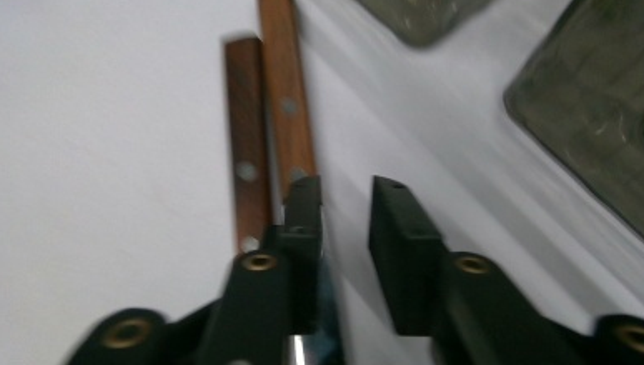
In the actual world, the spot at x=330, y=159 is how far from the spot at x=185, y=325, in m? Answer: Approximately 0.084 metres
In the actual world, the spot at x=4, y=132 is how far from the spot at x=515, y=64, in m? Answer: Approximately 0.215 metres
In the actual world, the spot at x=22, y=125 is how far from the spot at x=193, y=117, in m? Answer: Approximately 0.079 metres
